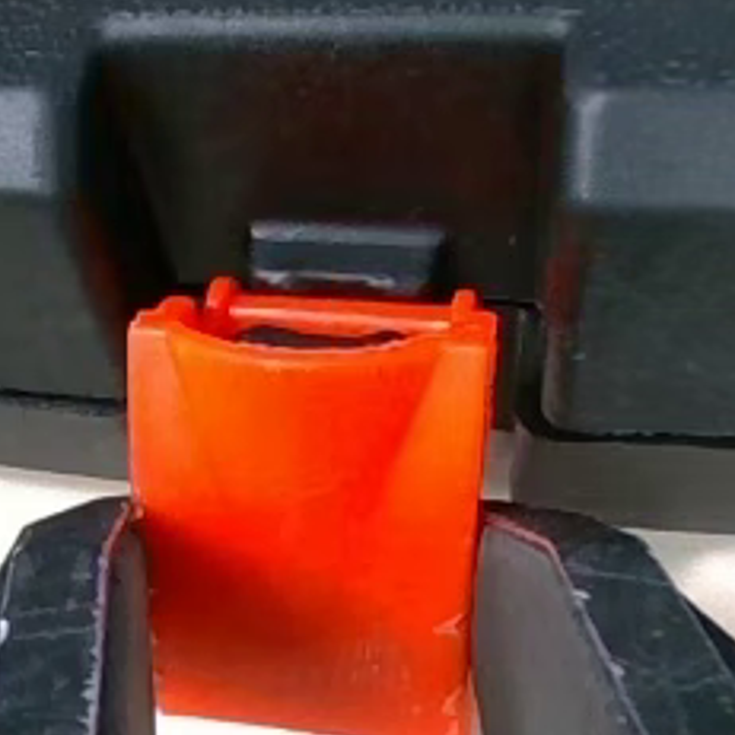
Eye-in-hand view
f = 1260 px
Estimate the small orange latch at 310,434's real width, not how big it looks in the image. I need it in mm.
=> 28 millimeters
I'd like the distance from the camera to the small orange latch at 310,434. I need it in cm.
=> 9.9 centimeters
